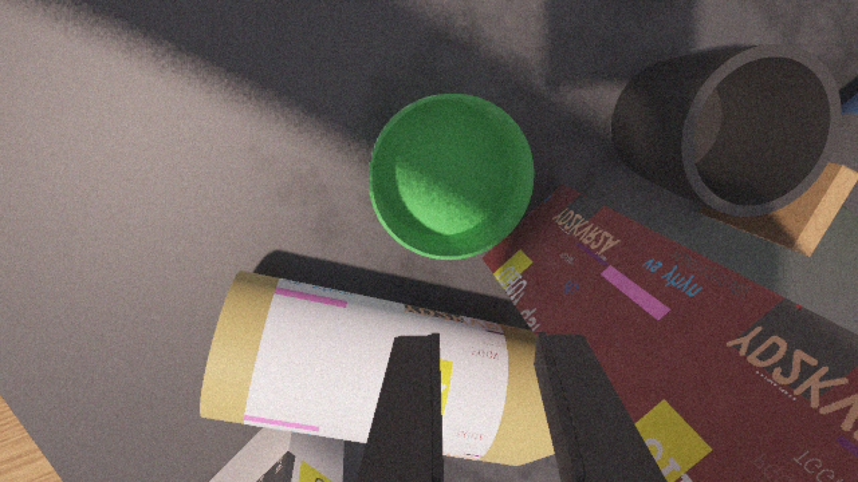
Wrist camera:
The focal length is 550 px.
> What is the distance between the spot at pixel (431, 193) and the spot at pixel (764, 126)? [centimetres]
13
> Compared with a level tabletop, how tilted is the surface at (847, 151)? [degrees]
90
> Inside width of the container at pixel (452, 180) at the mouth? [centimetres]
6
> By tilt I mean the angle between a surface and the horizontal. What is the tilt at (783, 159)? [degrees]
89
